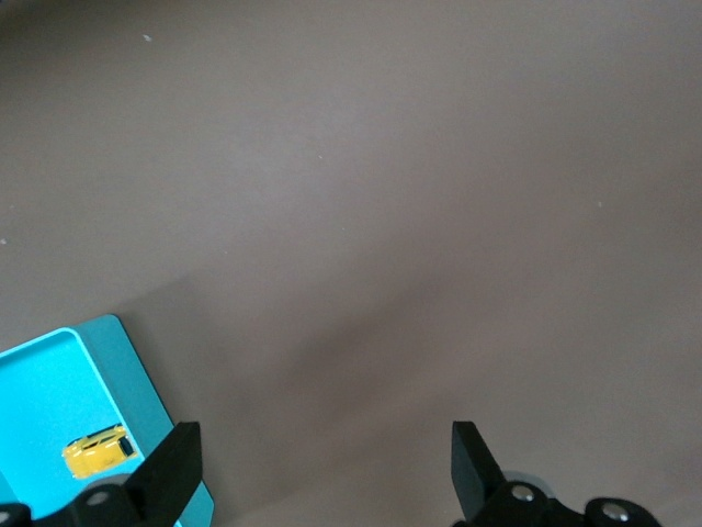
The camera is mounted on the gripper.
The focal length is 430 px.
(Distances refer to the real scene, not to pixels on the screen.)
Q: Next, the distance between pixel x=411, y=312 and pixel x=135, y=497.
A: 0.468 meters
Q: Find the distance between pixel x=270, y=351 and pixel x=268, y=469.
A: 0.168 meters
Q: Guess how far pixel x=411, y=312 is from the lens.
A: 0.561 meters
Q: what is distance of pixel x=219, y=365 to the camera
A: 0.552 meters
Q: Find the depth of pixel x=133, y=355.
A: 0.529 meters
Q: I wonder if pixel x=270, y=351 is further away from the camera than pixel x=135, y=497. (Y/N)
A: Y
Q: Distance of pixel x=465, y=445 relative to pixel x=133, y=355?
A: 0.509 meters
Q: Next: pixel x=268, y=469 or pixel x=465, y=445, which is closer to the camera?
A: pixel x=465, y=445
